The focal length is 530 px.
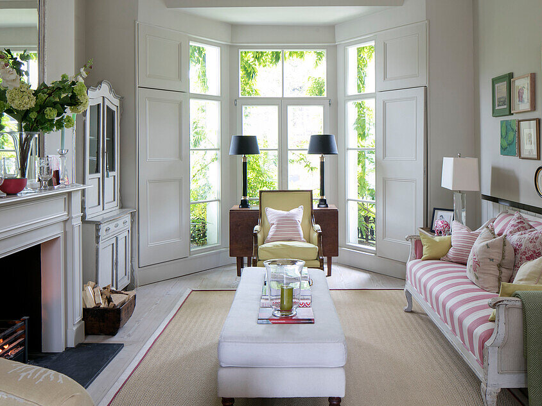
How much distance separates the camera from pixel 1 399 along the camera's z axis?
92 cm

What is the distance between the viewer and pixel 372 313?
4465 millimetres

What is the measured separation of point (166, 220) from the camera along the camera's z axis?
584cm

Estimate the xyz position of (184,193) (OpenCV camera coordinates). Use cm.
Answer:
(-98, -11, 602)

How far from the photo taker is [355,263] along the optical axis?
641 cm

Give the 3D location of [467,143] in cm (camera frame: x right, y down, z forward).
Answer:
(202, -61, 537)

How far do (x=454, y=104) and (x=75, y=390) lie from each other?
513 centimetres

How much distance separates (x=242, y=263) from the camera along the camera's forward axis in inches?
237

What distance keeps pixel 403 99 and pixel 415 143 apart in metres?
0.51

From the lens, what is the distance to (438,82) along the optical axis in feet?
17.6

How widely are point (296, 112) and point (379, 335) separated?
3.51m

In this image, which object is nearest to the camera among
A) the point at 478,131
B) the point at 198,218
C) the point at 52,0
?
the point at 52,0

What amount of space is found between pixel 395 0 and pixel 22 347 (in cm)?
476

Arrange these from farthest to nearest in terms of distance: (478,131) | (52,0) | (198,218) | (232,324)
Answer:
(198,218), (478,131), (52,0), (232,324)

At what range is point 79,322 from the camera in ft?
12.4

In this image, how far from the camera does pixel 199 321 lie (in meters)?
4.31

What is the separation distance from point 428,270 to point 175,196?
3044 millimetres

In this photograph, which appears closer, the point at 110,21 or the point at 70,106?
the point at 70,106

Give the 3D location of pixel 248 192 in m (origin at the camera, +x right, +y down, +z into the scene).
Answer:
(-0.29, -0.14, 6.73)

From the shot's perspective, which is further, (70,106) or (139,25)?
(139,25)

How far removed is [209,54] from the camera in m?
6.39

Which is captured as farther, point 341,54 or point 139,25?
point 341,54

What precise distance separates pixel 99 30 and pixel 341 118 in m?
2.93
